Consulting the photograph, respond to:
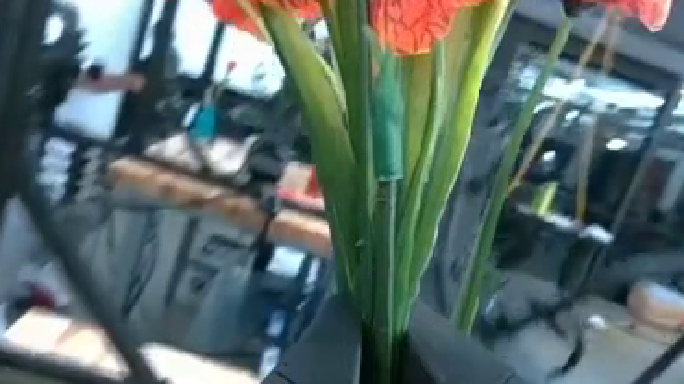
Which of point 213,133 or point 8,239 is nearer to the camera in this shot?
point 8,239

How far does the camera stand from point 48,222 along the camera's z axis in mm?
525

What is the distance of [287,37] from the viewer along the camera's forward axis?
97 millimetres

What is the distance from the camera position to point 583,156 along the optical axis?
4.730m

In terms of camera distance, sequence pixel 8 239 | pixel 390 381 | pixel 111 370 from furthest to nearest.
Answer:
pixel 111 370 → pixel 8 239 → pixel 390 381

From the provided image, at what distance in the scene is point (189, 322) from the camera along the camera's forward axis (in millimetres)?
2293

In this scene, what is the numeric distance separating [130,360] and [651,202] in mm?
4984

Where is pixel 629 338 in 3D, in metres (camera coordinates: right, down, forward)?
(2.311, 1.184, 4.800)

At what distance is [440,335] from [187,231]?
2.818 m

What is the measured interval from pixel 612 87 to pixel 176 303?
373.2 cm

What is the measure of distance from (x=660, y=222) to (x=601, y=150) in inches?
30.18

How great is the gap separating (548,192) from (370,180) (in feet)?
14.752

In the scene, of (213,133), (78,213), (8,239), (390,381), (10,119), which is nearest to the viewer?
(390,381)

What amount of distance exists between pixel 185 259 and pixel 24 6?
245.6 centimetres

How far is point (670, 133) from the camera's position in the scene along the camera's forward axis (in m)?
4.681

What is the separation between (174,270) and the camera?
2.744 m

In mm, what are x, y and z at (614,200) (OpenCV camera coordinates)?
(2152, 69, 4778)

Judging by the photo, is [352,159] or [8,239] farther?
[8,239]

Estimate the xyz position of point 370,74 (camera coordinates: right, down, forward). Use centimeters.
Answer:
(0.4, -1.8, 9.5)

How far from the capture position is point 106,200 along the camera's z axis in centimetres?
168.0

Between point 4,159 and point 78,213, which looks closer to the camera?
point 4,159

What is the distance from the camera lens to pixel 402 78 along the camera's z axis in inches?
3.84

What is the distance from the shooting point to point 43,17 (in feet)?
1.631
